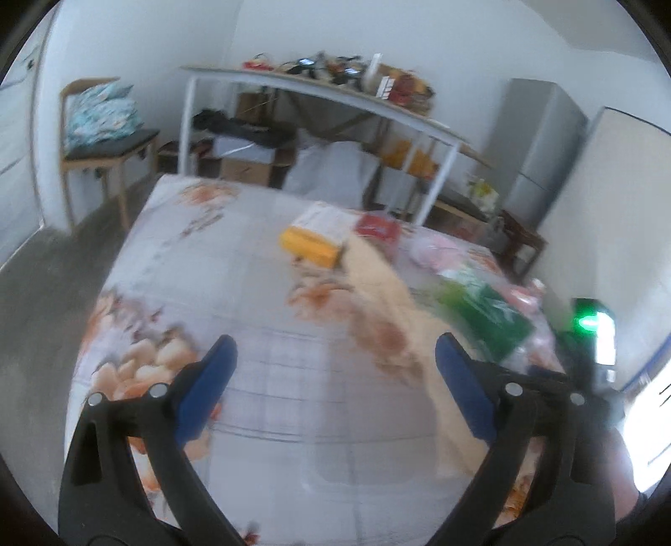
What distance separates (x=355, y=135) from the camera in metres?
1.913

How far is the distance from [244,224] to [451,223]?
151.5 cm

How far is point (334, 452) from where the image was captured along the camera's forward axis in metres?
0.150

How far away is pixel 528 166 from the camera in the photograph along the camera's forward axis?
1.475 meters

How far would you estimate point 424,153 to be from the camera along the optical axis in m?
1.960

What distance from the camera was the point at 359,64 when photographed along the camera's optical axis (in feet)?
3.474

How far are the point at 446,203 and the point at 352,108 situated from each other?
121.9 centimetres

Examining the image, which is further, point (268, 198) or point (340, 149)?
point (340, 149)

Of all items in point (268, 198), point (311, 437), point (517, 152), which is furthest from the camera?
point (517, 152)

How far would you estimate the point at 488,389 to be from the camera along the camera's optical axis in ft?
0.223

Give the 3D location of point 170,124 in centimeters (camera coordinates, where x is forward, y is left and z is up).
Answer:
(132.5, 117.6, 100.4)

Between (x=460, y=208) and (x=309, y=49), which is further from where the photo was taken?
(x=309, y=49)

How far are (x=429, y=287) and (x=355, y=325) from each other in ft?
0.513

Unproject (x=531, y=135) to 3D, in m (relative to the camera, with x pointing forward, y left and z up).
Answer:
(1.366, -1.496, 1.012)

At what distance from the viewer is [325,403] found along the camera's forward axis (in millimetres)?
182

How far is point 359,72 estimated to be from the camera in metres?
1.037

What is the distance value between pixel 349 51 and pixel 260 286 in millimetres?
2073
